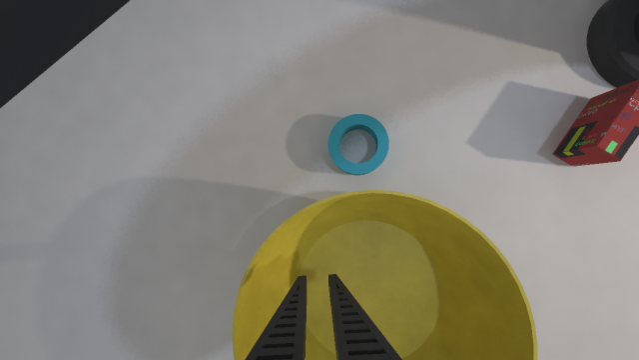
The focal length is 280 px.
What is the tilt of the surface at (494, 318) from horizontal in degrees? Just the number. 76
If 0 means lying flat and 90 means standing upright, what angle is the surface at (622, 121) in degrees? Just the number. 1
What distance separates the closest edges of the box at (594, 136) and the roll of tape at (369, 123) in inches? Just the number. 5.2
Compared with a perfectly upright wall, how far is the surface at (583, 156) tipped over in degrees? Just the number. 0
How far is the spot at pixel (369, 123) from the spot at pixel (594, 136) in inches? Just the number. 6.1
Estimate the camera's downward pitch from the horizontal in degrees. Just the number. 83
